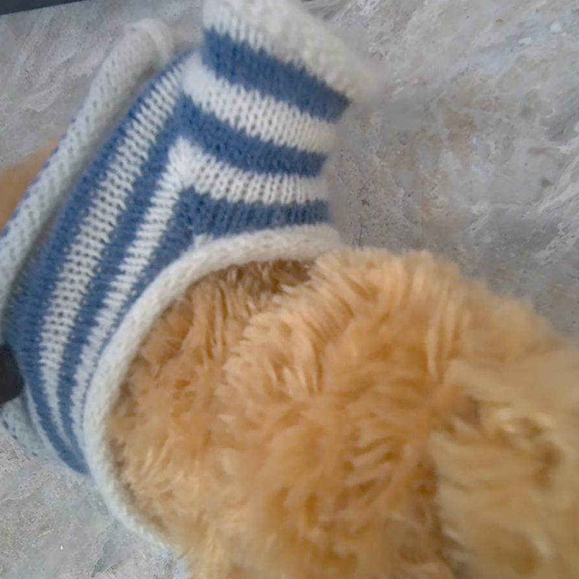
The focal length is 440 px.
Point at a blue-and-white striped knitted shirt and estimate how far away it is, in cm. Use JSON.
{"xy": [176, 187], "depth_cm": 10.4}
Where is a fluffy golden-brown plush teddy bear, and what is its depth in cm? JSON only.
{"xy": [383, 464], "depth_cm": 6.9}
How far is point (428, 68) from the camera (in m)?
0.250
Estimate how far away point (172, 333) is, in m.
0.102
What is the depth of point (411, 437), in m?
0.069
